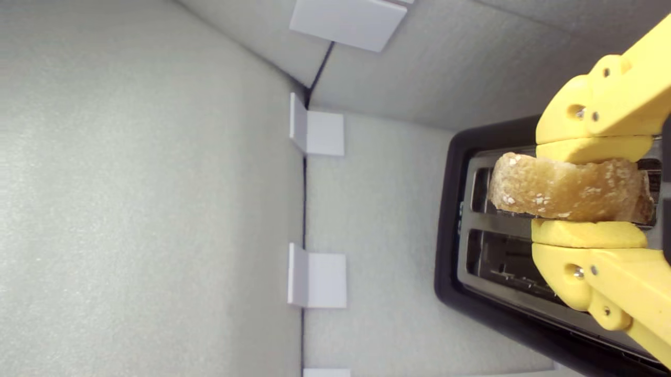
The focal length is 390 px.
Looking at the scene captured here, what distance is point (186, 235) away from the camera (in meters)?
0.361

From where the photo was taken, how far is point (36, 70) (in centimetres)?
30.9

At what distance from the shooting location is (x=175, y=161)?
37.6 cm

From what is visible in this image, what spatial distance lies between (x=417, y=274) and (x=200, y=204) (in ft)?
1.140

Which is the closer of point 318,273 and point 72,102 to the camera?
point 72,102

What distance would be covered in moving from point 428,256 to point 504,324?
0.191 metres

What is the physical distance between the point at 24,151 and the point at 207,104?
0.184 meters

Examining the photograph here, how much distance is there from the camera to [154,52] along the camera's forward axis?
15.74 inches

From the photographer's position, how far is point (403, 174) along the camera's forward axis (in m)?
0.639

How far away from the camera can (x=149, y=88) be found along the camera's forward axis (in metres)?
0.380

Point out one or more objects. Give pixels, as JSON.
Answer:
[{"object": "slice", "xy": [569, 187]}]

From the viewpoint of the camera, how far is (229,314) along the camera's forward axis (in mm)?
373

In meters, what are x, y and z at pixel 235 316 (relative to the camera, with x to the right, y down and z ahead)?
(-0.086, 0.118, 0.380)

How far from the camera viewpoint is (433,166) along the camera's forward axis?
661 mm

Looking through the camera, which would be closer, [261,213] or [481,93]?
[261,213]

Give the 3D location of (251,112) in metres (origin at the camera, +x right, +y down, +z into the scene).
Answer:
(-0.090, -0.105, 0.486)

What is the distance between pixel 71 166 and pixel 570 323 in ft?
1.431
